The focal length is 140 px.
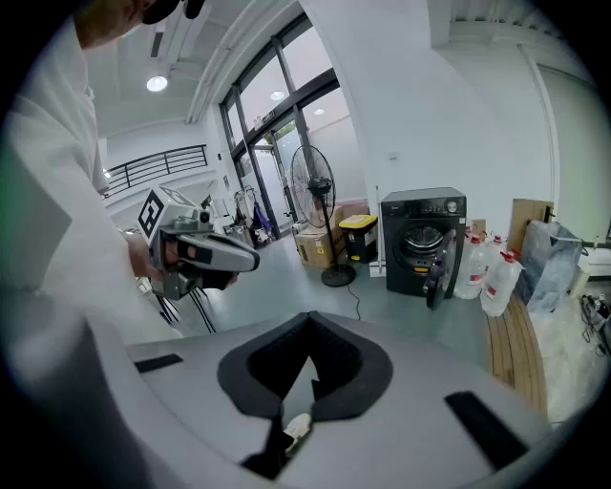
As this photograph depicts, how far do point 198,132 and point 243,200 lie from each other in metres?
3.328

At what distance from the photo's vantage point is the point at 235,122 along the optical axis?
9.755ft

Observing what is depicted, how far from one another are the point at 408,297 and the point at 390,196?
35.28 inches

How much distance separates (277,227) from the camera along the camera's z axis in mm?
3559

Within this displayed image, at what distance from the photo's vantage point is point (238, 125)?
295.2 cm

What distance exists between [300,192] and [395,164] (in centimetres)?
173.9

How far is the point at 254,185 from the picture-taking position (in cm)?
335.8

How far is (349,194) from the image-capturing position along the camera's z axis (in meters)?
2.087

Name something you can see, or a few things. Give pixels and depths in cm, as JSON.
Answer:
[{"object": "machine", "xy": [423, 237], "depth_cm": 114.7}]

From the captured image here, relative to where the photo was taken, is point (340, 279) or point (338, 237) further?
point (338, 237)

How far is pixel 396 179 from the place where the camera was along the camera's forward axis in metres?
1.390

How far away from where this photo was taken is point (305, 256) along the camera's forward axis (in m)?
2.029

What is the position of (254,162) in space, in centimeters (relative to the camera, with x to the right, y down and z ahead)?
(-127.5, -190.0, 304.2)

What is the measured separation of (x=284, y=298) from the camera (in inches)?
62.07

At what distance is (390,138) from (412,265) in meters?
1.320

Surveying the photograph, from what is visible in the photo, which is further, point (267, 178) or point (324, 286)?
point (267, 178)

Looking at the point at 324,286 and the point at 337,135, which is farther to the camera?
the point at 337,135

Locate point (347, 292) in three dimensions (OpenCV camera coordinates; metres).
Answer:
(0.390, 0.500, 1.402)
